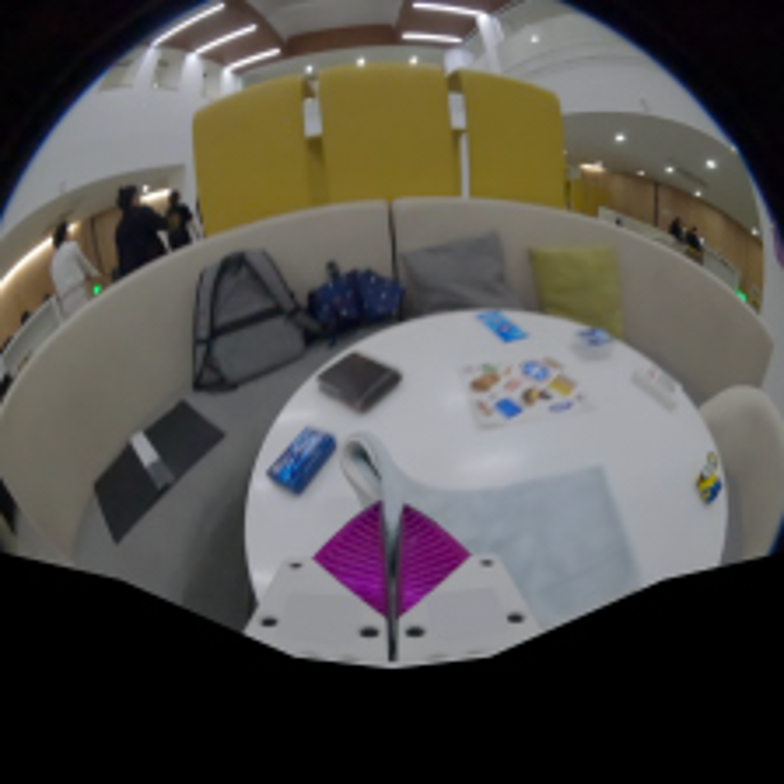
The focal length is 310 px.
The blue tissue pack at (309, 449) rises 2.4 centimetres from the table.
